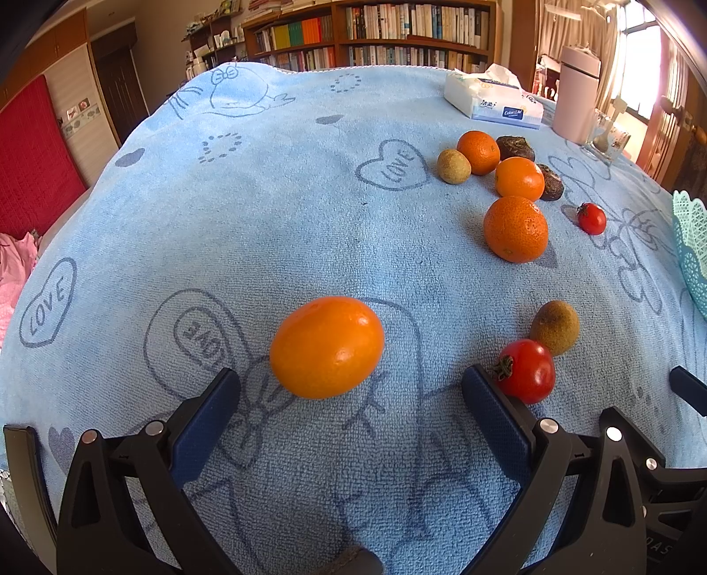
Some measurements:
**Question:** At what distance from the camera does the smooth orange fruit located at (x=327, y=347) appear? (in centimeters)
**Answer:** It's about 9 cm away.

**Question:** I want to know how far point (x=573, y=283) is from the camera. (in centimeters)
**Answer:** It's about 13 cm away.

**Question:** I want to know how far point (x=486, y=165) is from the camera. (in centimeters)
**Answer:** It's about 18 cm away.

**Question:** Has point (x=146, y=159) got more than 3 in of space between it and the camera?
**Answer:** Yes

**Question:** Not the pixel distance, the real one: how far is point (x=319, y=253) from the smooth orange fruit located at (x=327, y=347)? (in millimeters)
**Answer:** Around 76 mm.

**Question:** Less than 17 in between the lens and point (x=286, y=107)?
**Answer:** Yes

